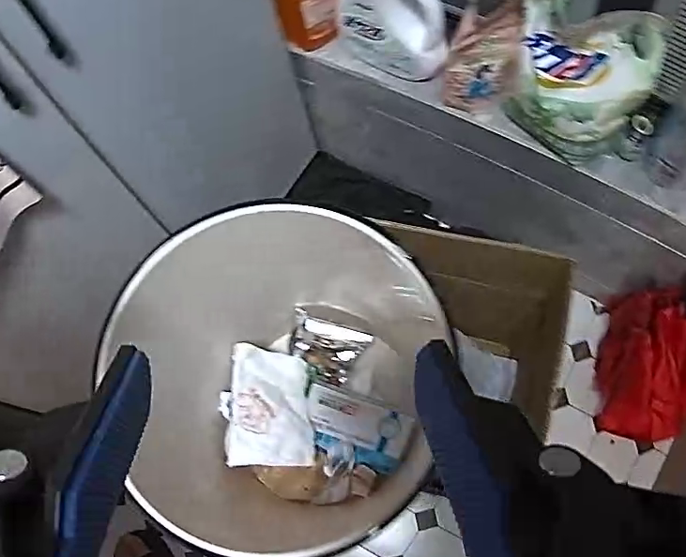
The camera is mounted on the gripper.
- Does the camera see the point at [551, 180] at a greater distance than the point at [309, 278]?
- Yes.
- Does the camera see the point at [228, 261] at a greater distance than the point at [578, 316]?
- No.
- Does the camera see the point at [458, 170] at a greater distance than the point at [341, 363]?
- Yes.
